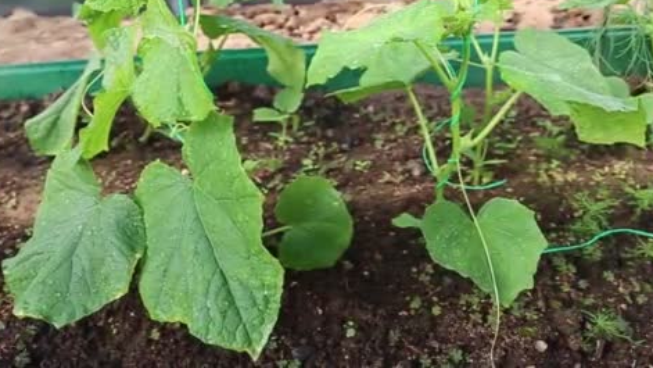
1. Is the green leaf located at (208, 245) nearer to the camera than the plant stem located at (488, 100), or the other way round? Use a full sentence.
Comparing the plant stem located at (488, 100) with the green leaf located at (208, 245), the nearer to the camera is the green leaf.
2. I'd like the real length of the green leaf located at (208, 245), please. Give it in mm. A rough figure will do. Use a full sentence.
End to end, the green leaf located at (208, 245) spans about 184mm.
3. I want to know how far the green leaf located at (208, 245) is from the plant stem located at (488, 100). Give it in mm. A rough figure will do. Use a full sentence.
distance from the green leaf located at (208, 245) to the plant stem located at (488, 100) is roughly 377mm
